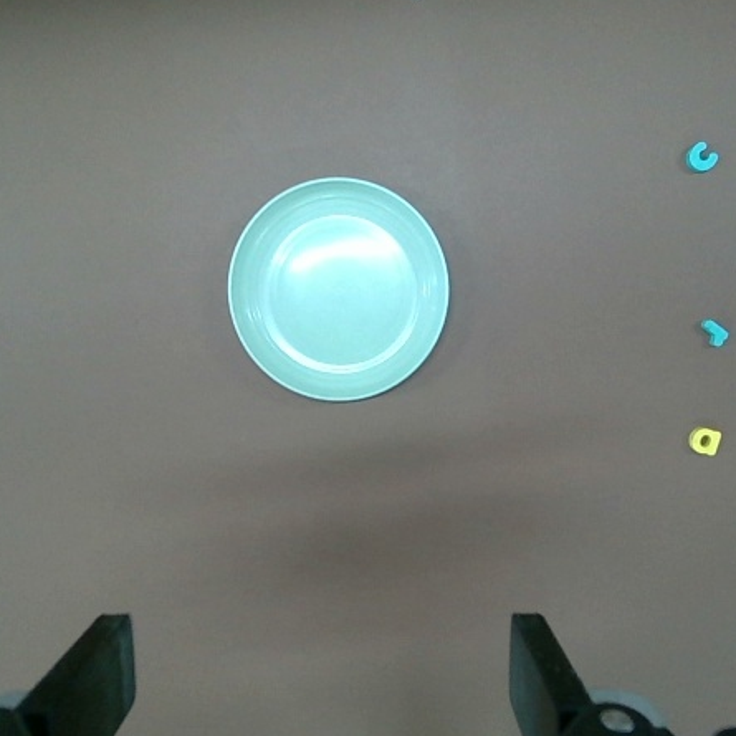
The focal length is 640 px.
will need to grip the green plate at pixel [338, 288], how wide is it ~8 in
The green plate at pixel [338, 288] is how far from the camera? ~23 in
